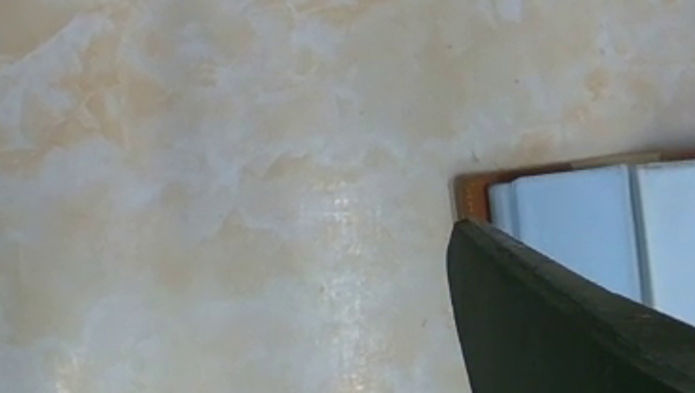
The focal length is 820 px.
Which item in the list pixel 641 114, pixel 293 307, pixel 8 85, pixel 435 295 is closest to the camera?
pixel 8 85

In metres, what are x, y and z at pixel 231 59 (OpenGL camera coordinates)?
(-0.048, 0.056, -0.331)

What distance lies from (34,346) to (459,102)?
0.207 metres

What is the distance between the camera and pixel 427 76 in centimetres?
36.5

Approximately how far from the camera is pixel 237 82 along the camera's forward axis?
0.332m

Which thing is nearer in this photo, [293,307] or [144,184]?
[144,184]

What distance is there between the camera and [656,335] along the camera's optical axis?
9.9 cm

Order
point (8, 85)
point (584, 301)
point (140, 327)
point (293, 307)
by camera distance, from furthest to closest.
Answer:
point (293, 307) → point (140, 327) → point (8, 85) → point (584, 301)

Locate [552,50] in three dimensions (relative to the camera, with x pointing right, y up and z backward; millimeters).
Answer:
(92, 68, -389)

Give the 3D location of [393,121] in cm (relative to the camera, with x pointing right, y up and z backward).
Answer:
(1.9, 3.3, -35.9)

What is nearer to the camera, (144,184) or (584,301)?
(584,301)

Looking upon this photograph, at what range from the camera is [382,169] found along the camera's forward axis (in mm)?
357

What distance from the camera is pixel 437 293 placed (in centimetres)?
36.7

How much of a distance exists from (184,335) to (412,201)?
113 mm

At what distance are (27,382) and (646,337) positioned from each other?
26.1 cm

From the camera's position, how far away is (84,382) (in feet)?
1.014

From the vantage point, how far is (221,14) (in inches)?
12.97

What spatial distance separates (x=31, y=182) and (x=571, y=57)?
0.248 meters

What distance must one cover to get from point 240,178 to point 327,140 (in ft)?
0.135

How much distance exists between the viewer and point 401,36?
360mm

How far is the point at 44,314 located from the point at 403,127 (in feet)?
0.553

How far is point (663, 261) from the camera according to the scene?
394 mm
